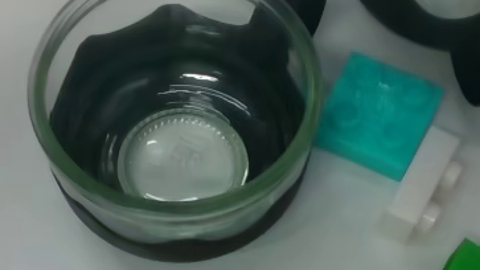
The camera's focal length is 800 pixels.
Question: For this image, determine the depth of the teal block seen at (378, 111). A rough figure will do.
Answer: 10 inches

